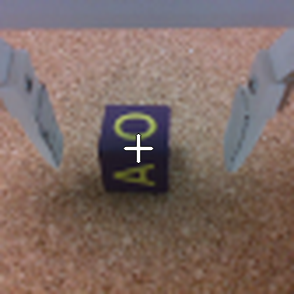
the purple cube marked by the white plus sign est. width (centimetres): 2.9
